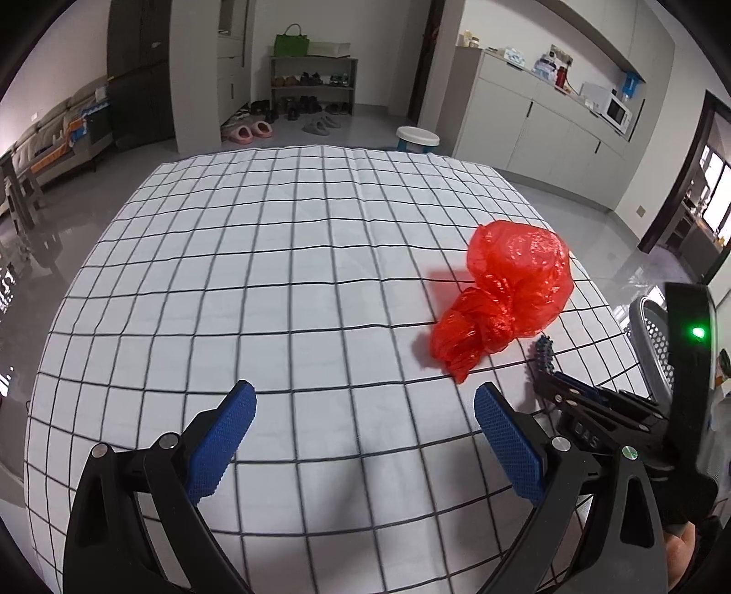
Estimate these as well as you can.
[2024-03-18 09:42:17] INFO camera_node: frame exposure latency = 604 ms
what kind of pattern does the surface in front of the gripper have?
white with a dark grid
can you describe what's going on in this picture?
a gripper with blue pads is held open over a table with a white and dark checked covering, and a crumpled red plastic bag sits on the right side. another black device with a green light is at the right edge, with part of a hand below it. behind the table there's a room with a shoe rack, pale cabinets and a sofa.
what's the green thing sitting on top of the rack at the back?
it looks like a green handbag with handles.
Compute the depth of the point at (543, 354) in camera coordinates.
Estimated at 20.3 cm.
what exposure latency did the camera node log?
604 ms
